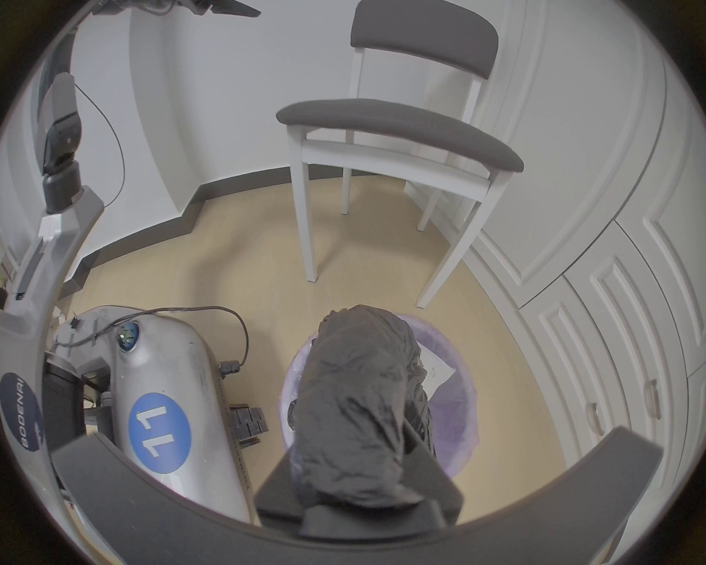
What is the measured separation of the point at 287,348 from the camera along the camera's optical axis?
1.469 feet

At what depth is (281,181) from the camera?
91.3 cm

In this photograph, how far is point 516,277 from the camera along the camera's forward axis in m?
0.46

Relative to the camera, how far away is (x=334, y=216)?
77.6 centimetres

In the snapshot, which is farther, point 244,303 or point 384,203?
point 384,203

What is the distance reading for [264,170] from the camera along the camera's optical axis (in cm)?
83.4

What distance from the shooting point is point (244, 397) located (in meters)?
0.36

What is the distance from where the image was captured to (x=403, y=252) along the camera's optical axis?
67.6cm

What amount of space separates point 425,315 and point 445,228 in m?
0.41

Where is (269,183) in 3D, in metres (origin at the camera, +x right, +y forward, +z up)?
(-0.444, 0.898, 0.529)

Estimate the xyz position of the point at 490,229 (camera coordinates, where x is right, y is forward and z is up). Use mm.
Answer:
(438, 515, 169)

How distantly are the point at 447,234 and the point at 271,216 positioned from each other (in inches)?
29.28

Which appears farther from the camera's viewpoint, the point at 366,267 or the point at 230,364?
the point at 366,267

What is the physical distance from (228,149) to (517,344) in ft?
4.63

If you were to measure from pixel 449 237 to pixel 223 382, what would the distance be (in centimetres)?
89.9

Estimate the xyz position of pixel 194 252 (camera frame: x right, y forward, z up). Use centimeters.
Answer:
(-62.0, 60.9, 11.7)

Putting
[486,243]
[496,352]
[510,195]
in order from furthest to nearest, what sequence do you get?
[486,243] > [496,352] > [510,195]

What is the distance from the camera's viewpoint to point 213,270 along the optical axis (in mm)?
568

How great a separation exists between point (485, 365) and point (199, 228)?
1190 millimetres

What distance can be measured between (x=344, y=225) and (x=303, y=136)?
0.49 metres

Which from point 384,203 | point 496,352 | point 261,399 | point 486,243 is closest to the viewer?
point 261,399

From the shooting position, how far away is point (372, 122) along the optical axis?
0.20 metres

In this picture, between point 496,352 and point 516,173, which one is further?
point 496,352
